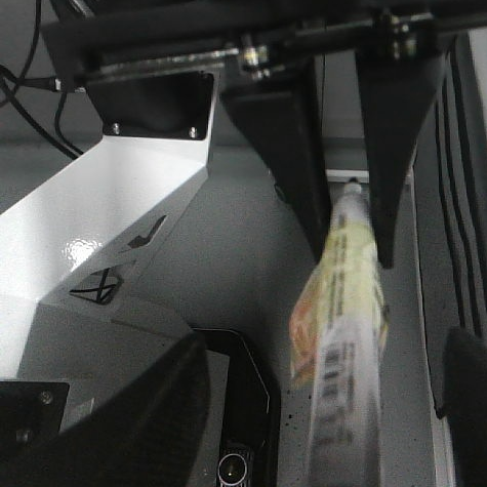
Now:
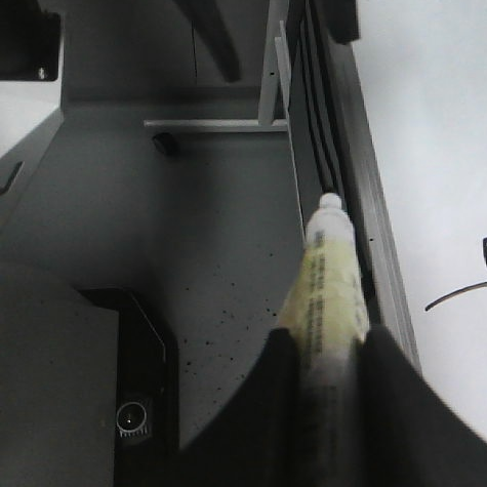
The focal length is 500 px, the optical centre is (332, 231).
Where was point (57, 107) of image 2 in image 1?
[204, 165]
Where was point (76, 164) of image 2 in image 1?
[206, 207]
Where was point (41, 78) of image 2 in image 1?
[192, 137]
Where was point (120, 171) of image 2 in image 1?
[244, 216]
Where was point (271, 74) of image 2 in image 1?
hidden
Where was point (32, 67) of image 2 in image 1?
[184, 127]
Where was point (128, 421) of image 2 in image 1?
[229, 474]
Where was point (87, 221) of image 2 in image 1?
[210, 262]
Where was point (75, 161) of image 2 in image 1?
[206, 204]
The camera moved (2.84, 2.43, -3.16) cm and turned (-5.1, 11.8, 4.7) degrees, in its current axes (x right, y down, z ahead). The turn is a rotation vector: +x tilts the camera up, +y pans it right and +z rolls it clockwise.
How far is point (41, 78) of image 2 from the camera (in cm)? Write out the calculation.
Same point in image 1: (192, 137)
Lens distortion: small
Without the rotation = (192, 137) rotated by (5.1, -11.8, -4.7) degrees = (58, 97)
Parallax in y = 97 - 78 = 19 px
Pixels from centre = 97 - 231 = -134 px
Depth = (focal length * move down - pixels from centre * move ahead) / parallax = (500 * 2.43 - (-134) * (-3.16)) / 19 = (1215 - 423.44) / 19 = 791.56 / 19 = 41.7 cm
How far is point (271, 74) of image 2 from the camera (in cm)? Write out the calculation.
Same point in image 1: hidden, so can't triangulate
Estimated depth ≈ 108.3 cm
